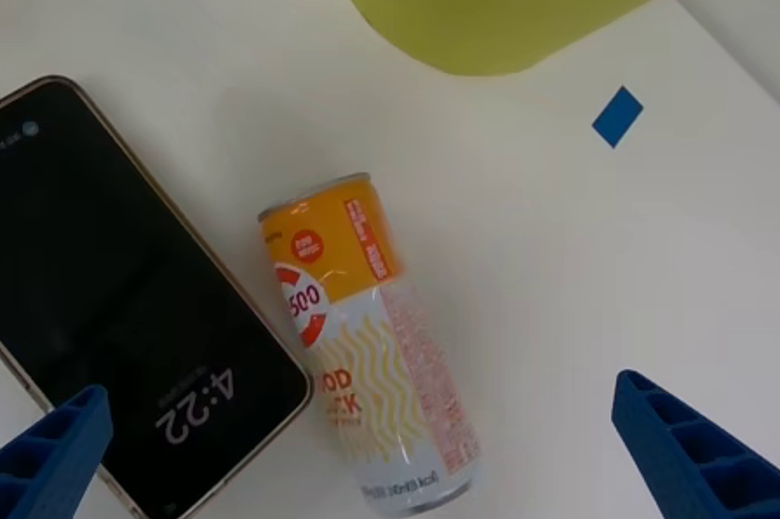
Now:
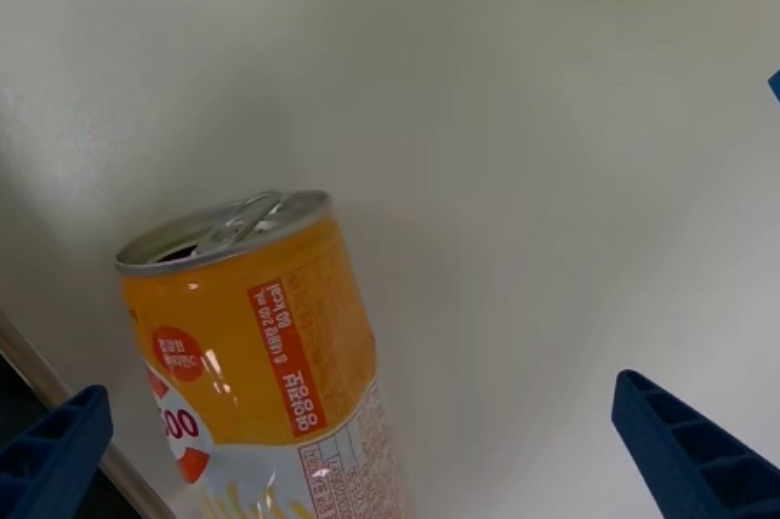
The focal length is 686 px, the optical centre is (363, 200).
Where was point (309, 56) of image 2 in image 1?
[336, 124]
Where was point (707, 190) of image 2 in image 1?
[574, 187]
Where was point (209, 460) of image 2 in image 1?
[326, 317]
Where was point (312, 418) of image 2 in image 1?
[384, 271]
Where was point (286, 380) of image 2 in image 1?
[367, 250]
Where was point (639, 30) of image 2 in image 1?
[512, 100]
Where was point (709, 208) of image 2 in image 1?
[578, 197]
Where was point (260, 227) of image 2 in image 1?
[337, 182]
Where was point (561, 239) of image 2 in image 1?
[496, 219]
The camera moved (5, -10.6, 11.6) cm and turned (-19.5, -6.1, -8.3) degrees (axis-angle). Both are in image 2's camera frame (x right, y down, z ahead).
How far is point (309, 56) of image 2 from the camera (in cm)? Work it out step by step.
In image 1: (336, 124)
Lens distortion: small
Corrected for the turn = (336, 124) rotated by (19.5, 6.1, 8.3) degrees = (441, -130)
Disparity in y = -130 - 56 = -186 px
Pixels from centre = -130 - 200 = -330 px
Depth = (focal length * move down - pixels from centre * move ahead) / disparity = (686 * (-10.6) - (-330) * 11.6) / (-186) = (-7271.6 - (-3828)) / (-186) = -3443.6 / (-186) = 18.5 cm
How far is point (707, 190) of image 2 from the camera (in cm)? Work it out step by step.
In image 1: (574, 187)
Lens distortion: small
Corrected for the turn = (574, 187) rotated by (19.5, 6.1, 8.3) degrees = (691, -22)
Disparity in y = -22 - 190 = -212 px
Pixels from centre = -22 - 200 = -222 px
Depth = (focal length * move down - pixels from centre * move ahead) / disparity = (686 * (-10.6) - (-222) * 11.6) / (-212) = (-7271.6 - (-2575.2)) / (-212) = -4696.4 / (-212) = 22.2 cm
